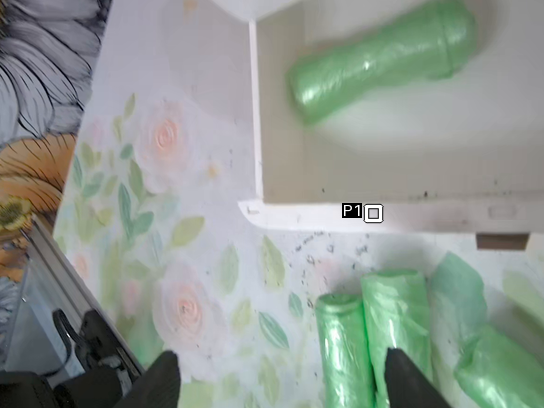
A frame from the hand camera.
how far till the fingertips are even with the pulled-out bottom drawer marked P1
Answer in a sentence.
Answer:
The fingertips would draw even with the pulled-out bottom drawer marked P1 after a forward move of 7cm.
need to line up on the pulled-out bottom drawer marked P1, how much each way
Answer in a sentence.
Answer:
In its own frame, the gripper should go toward the pulled-out bottom drawer marked P1 by 4cm right and 1cm up.
